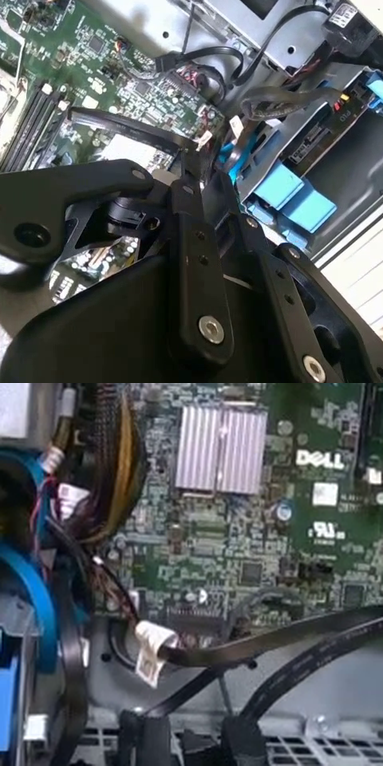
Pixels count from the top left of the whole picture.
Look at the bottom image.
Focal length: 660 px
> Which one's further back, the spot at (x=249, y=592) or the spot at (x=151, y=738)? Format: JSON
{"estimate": "spot at (x=249, y=592)"}
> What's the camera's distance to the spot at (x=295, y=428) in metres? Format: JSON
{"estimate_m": 0.344}
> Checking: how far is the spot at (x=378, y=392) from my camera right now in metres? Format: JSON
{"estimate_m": 0.335}
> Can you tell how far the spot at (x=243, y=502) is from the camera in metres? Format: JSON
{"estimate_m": 0.346}
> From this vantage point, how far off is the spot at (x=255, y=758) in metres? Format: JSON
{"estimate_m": 0.141}
